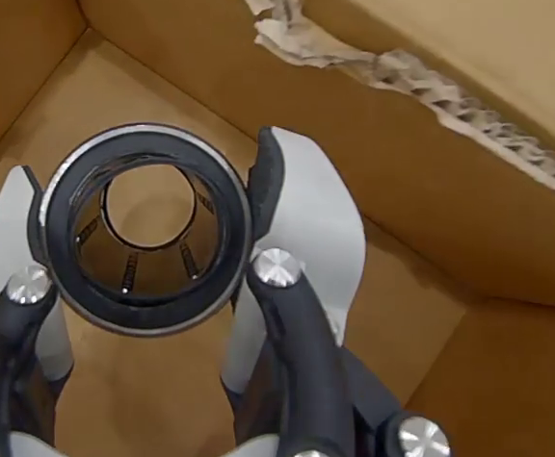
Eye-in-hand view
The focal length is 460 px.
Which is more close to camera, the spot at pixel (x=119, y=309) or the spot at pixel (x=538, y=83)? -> the spot at pixel (x=119, y=309)
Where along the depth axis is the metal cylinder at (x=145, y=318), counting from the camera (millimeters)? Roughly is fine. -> 96mm
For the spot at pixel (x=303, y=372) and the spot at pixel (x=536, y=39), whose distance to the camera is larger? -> the spot at pixel (x=536, y=39)
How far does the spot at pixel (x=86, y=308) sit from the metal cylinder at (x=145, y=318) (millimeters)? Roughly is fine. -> 14mm
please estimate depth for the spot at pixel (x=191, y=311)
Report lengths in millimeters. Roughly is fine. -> 95mm
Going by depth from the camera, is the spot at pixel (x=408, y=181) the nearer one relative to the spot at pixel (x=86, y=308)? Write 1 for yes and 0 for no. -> 0
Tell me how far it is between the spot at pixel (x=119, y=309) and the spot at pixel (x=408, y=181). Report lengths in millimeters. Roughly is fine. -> 145mm
